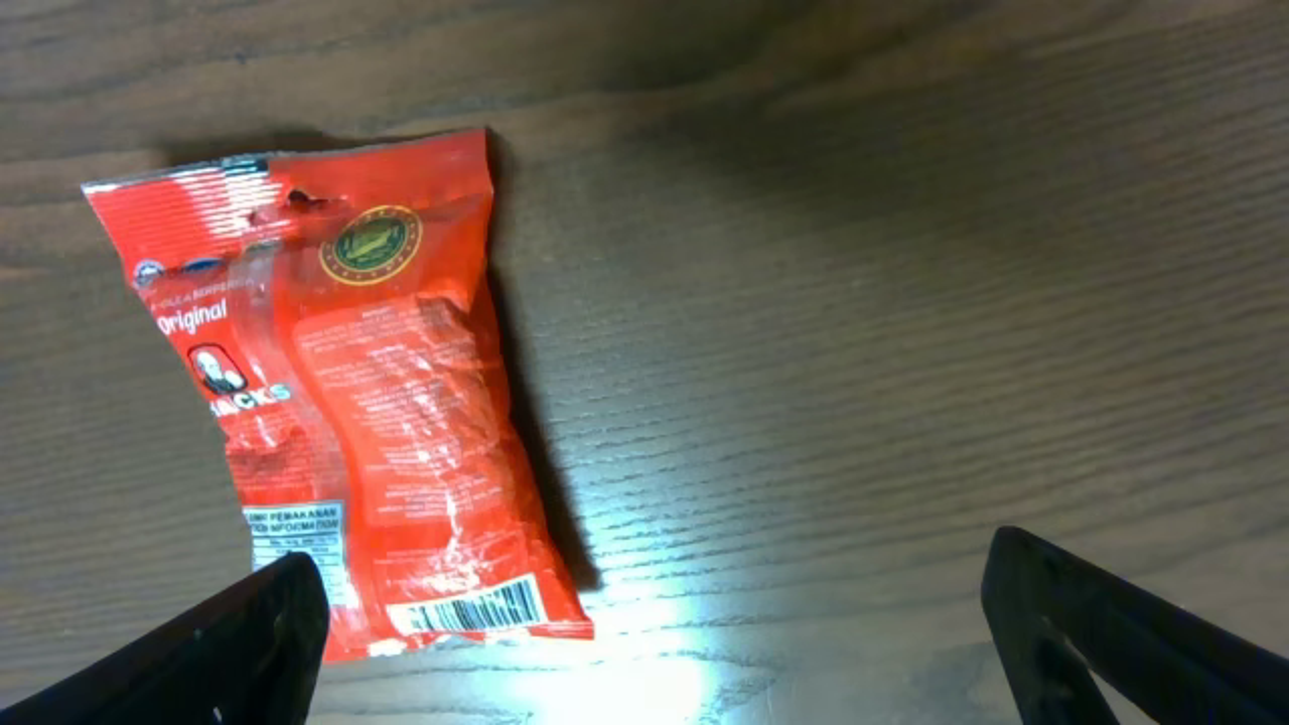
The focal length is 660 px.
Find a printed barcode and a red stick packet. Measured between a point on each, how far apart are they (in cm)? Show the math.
Printed barcode: at (504, 607), depth ≈ 19.3 cm
Red stick packet: at (307, 254), depth ≈ 18.2 cm
Difference in the image plane ≈ 11.6 cm
Depth difference = 19.3 − 18.2 = 1.1 cm
Distance = √(difference in the image plane² + depth difference²) = √(11.6² + 1.1²) = 11.7 cm
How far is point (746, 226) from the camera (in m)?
0.202
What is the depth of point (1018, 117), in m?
0.194
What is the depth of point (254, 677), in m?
0.081
